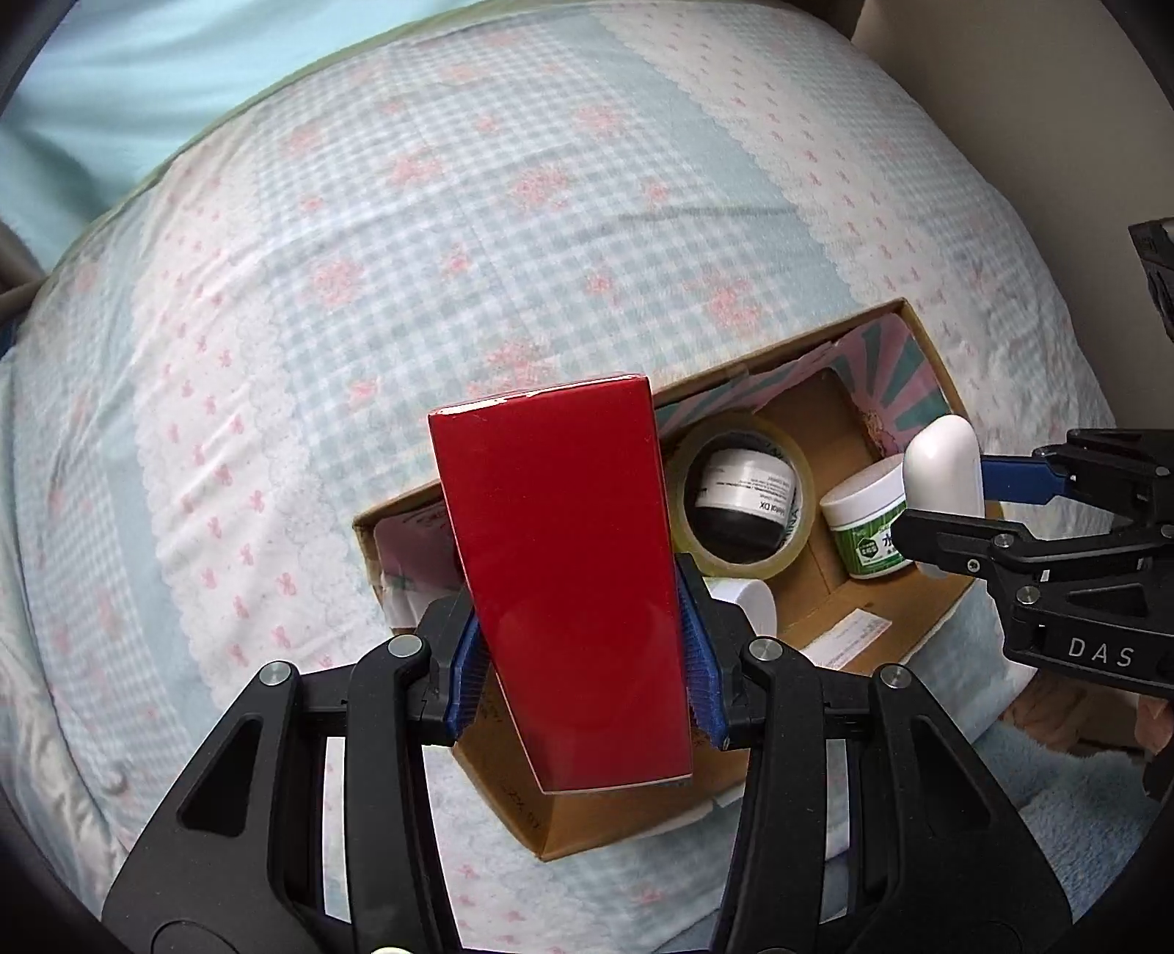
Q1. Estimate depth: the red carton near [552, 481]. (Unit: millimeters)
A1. 83 millimeters

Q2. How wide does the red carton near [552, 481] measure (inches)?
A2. 1.6 inches

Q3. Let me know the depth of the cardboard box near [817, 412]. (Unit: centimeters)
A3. 29.1 centimeters

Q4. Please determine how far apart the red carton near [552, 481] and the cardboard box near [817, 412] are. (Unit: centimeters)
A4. 27.0 centimeters

